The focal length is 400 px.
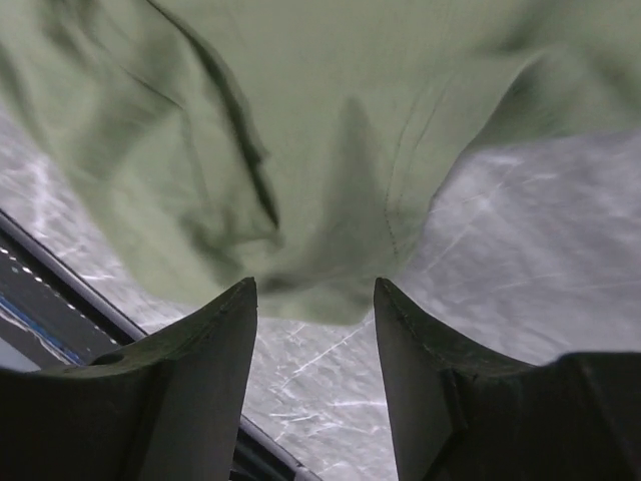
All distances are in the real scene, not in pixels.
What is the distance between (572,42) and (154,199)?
18.6 cm

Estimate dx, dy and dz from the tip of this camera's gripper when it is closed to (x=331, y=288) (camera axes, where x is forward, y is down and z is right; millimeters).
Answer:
(63, 8, 7)

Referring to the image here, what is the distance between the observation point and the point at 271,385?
27.9 cm

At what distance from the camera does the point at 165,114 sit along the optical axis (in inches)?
7.28

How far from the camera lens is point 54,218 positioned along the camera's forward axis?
258 mm

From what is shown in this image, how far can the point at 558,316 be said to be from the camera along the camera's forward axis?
185 mm

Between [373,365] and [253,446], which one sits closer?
[373,365]

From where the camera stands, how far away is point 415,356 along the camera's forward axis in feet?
0.261

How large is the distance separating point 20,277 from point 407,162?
0.310m

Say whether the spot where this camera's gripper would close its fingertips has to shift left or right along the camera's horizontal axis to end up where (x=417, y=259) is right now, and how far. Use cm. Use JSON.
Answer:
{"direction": "right", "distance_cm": 4.8}

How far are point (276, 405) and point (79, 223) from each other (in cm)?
18.5

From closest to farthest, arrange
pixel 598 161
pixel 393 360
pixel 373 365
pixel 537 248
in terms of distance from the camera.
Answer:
pixel 393 360 → pixel 598 161 → pixel 537 248 → pixel 373 365

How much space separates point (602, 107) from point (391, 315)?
0.357ft

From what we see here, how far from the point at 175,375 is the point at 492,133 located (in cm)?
13.8

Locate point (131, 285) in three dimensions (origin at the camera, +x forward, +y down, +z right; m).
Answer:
(0.269, 0.032, -0.135)

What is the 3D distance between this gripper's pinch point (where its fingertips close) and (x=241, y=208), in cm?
6.6

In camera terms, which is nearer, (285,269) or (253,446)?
(285,269)

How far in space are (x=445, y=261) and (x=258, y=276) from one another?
94 mm

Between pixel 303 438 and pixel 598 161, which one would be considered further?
pixel 303 438

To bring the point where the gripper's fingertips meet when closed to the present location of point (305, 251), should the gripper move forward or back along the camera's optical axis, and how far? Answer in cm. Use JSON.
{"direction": "forward", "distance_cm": 4.6}

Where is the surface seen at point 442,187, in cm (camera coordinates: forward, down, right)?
(17.0, -2.2, 4.9)

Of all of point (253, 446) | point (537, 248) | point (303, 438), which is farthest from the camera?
point (253, 446)

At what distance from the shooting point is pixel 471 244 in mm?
179

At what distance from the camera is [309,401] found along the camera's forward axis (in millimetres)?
275

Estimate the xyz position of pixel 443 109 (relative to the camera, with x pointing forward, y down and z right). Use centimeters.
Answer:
(15.3, -5.0, 4.5)

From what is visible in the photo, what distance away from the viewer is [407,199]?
0.176 m

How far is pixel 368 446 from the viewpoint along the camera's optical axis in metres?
0.282
